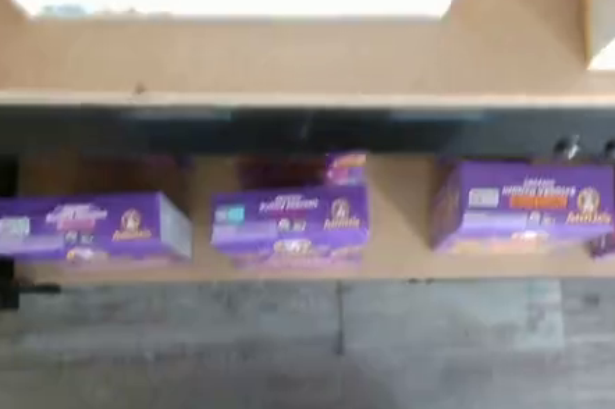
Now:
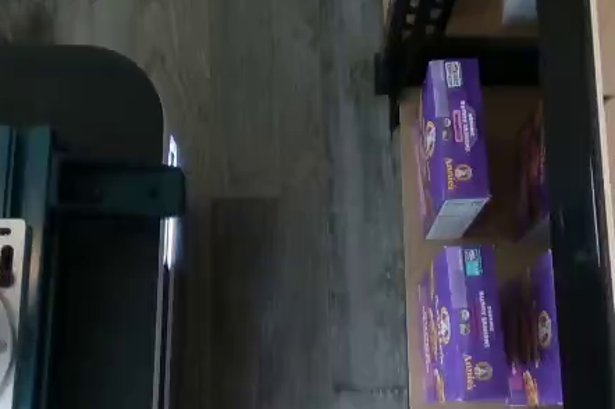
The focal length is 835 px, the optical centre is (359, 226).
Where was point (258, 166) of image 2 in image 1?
hidden
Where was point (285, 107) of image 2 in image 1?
hidden
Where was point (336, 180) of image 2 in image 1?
hidden
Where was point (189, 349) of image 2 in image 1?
hidden
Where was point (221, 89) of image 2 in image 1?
out of view
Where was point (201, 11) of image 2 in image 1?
out of view
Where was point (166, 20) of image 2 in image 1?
out of view
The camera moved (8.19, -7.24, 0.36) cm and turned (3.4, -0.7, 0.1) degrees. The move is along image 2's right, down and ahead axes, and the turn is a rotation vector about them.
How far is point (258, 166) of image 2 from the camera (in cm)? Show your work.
Match in image 1: hidden, so can't triangulate
Depth by eye ≈ 109.6 cm
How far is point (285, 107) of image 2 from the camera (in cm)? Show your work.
Match in image 1: hidden, so can't triangulate
Depth by eye ≈ 111.5 cm
